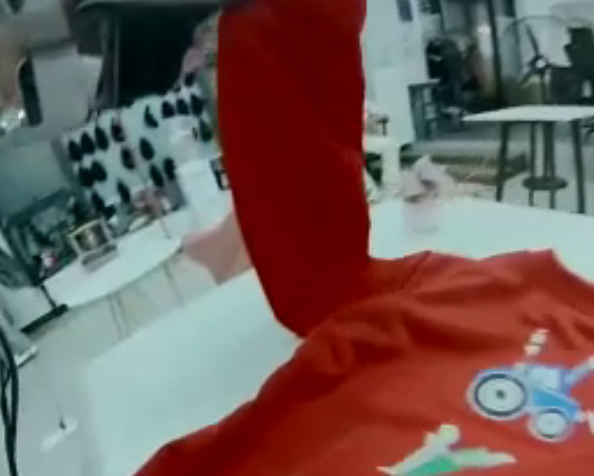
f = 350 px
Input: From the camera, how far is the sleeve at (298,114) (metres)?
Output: Approx. 0.256m
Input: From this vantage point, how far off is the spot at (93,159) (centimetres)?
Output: Approx. 378.7cm
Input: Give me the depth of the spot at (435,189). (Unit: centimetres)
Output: Approx. 43.4cm
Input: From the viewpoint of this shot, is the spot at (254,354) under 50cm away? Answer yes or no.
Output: Yes
